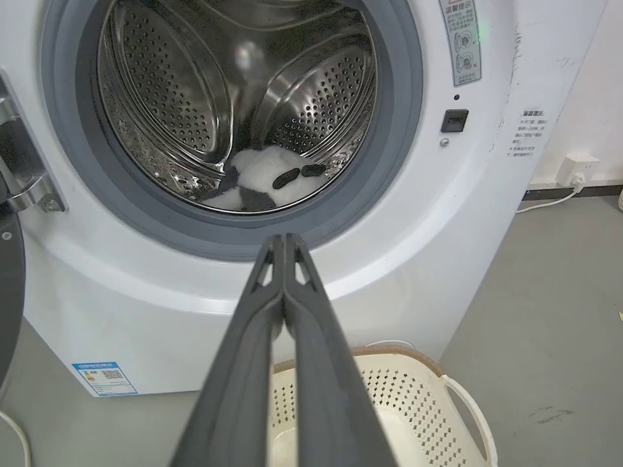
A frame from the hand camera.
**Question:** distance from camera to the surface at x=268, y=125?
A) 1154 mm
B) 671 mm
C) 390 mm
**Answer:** B

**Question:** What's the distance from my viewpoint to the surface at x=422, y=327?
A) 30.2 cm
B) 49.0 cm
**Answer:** B

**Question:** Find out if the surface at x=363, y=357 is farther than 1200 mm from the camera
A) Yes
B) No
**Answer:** B

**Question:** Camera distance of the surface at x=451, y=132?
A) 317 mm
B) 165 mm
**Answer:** A

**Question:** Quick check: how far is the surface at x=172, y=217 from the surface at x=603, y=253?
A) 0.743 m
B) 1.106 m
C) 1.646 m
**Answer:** B

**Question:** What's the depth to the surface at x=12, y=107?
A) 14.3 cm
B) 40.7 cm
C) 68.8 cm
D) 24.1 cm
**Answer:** D

